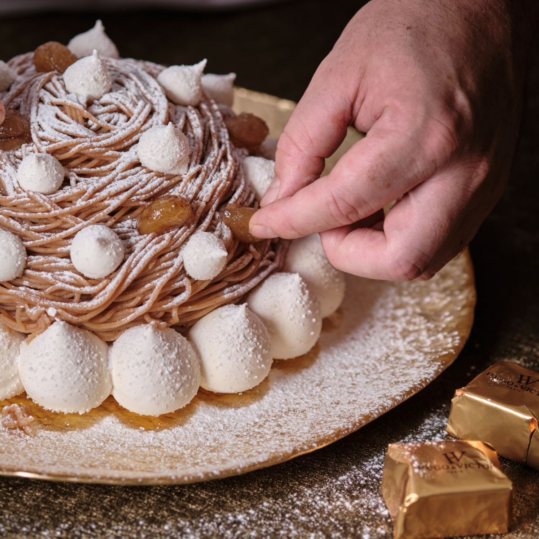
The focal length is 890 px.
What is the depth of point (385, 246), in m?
0.407
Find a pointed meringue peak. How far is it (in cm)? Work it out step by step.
Pixel: (93, 43)
Opposite edges: (68, 43), (115, 45)
Span in pixels = √((115 − 68)² + (45 − 43)²) = 47 px
Physical span ≈ 2.6 cm
Depth = focal length × physical span ÷ span in pixels = 890 × 2.6 ÷ 47 = 49.2 cm
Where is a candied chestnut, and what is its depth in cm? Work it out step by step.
Pixel: (165, 215)
Opposite edges: (137, 226), (190, 206)
Span in pixels = √((190 − 137)² + (226 − 206)²) = 57 px
Physical span ≈ 2.7 cm
Depth = focal length × physical span ÷ span in pixels = 890 × 2.7 ÷ 57 = 42.2 cm
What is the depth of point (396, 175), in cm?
38.5
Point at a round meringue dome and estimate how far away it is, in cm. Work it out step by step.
Pixel: (153, 370)
Opposite edges: (117, 339), (188, 401)
Span in pixels = √((188 − 117)² + (401 − 339)²) = 94 px
Physical span ≈ 4.3 cm
Depth = focal length × physical span ÷ span in pixels = 890 × 4.3 ÷ 94 = 40.7 cm
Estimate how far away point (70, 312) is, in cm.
41.0
